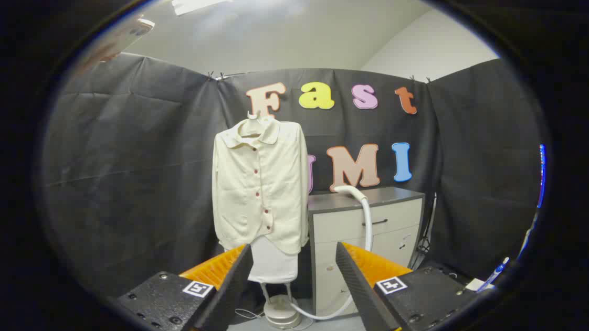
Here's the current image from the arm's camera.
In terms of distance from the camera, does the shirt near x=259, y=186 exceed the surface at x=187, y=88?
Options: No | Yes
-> No
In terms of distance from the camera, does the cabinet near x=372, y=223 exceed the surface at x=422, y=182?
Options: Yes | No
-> No
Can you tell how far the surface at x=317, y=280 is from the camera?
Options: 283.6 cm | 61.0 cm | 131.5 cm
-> 61.0 cm
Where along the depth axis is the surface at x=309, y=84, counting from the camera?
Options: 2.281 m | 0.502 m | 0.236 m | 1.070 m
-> 1.070 m
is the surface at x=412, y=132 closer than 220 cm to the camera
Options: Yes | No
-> Yes
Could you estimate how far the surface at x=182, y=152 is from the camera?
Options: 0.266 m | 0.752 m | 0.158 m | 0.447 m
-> 0.752 m
